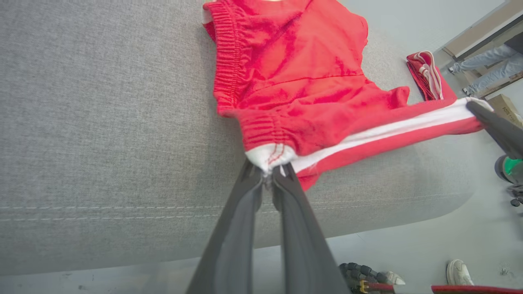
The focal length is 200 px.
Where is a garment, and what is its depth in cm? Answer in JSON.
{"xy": [294, 81], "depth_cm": 20.4}
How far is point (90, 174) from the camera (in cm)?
12.2
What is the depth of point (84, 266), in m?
0.132
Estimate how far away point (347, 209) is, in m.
0.235
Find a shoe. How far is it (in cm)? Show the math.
Position in the image: (459, 272)
Edges: (445, 272), (468, 272)
Size in the image = 468 - 445 = 23 px
Real size ≈ 7.7 cm
Depth = focal length · real size / size in the image = 200 · 7.7 / 23 = 67.0 cm
